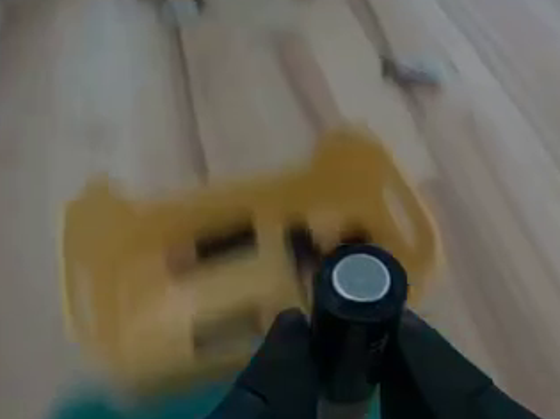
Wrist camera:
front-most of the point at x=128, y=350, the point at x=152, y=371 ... The point at x=152, y=371
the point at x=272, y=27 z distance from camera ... 44.9 centimeters
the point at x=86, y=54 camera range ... 43.1 centimeters
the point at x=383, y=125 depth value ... 37.5 centimeters
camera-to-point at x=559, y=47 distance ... 42.6 centimeters
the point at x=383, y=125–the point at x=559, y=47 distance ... 16.0 centimeters
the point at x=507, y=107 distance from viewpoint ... 38.4 centimeters
